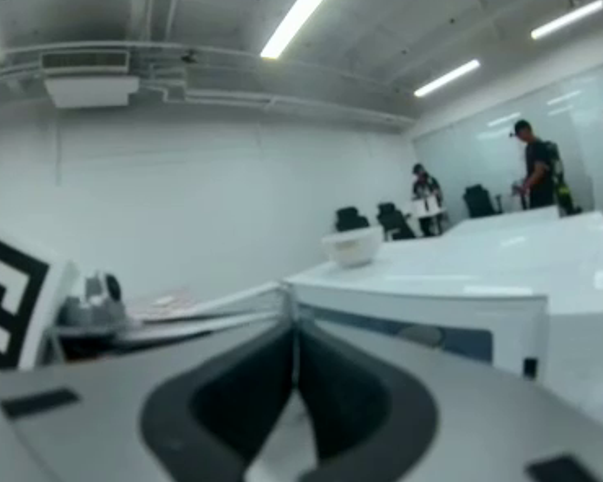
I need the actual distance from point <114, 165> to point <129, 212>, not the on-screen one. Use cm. 61.7
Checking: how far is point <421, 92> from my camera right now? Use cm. 370.3
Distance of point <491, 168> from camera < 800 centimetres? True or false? true
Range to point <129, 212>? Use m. 2.461
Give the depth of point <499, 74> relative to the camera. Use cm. 329.2
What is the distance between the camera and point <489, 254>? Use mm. 257
